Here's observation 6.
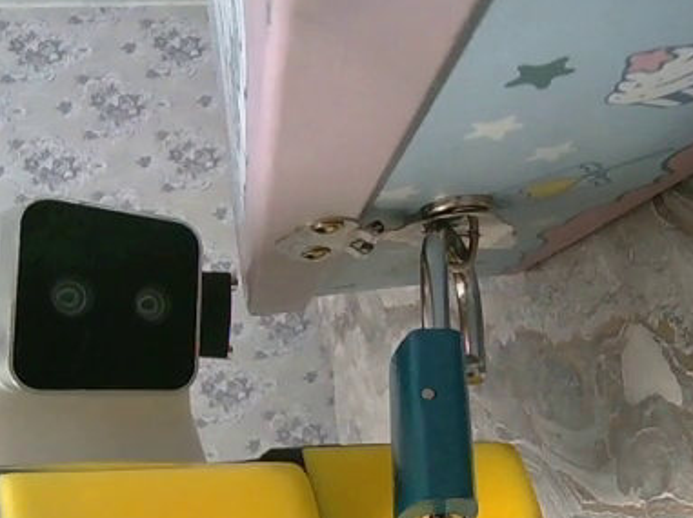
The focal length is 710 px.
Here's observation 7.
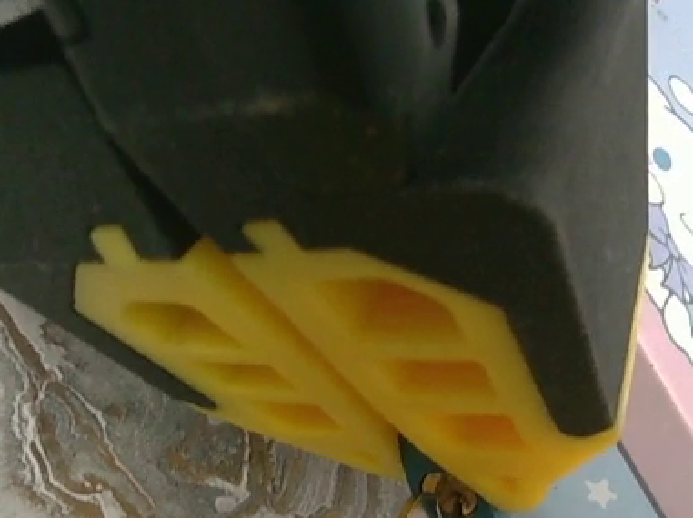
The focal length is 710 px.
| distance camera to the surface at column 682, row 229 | 14.0 cm |
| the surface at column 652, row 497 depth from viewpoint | 12.1 cm |
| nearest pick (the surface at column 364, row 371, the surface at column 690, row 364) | the surface at column 364, row 371 |
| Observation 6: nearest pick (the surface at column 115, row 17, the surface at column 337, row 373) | the surface at column 337, row 373 |
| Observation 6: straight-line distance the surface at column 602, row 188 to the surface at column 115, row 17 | 73.2 cm |
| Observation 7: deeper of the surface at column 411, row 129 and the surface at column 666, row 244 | the surface at column 666, row 244 |
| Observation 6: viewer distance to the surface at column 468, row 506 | 8.7 cm |
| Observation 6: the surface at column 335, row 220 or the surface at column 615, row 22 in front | the surface at column 615, row 22 |
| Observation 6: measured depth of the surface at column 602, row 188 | 11.6 cm |
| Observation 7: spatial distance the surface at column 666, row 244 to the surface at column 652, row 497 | 4.9 cm |
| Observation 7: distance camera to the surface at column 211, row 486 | 14.2 cm |
